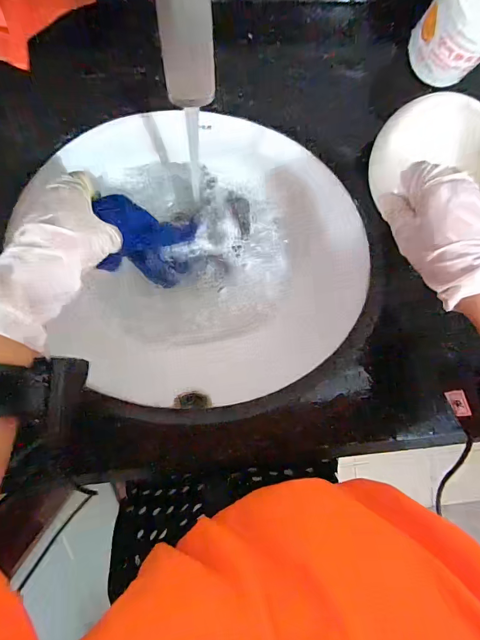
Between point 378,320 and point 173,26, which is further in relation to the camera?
point 378,320

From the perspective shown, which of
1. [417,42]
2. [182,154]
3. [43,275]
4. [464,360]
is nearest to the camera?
[43,275]

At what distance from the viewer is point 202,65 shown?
267mm

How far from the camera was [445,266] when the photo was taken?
0.301 metres

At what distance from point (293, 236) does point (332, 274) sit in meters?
0.072

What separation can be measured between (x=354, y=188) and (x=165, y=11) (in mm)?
261

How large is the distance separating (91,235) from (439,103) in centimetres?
34.2

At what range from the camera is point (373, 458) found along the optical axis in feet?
1.699

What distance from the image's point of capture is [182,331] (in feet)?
1.639

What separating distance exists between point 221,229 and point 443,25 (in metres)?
0.288

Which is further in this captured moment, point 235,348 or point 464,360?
point 235,348

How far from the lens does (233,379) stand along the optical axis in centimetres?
50.8

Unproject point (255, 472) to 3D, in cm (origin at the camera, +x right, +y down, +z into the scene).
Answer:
(2.0, 18.7, 42.2)

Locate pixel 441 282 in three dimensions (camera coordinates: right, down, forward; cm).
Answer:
(16.9, -2.9, 30.8)

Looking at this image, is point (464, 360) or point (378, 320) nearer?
point (464, 360)

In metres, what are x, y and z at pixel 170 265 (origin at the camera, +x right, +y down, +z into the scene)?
(-0.091, -0.070, 0.489)

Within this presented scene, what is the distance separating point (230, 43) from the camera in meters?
0.385

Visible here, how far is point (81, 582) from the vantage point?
463 millimetres

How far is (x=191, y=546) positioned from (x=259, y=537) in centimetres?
5.5

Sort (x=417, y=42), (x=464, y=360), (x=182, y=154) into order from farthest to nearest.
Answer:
(x=182, y=154), (x=417, y=42), (x=464, y=360)

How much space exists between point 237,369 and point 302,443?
14.1cm

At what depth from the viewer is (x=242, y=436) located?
43.0cm

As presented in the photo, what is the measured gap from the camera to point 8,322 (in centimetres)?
24.4
